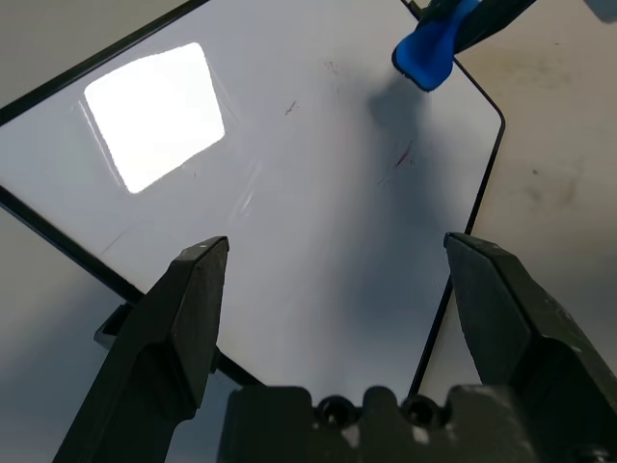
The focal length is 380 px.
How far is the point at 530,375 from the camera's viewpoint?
82mm

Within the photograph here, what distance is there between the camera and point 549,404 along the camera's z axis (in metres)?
0.077

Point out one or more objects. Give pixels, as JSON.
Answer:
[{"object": "whiteboard", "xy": [290, 193]}]

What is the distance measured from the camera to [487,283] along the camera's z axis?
99mm

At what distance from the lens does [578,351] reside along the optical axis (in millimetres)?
74

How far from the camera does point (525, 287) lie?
9.0cm

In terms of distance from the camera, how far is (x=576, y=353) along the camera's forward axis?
74mm

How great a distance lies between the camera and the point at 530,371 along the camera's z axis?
81mm
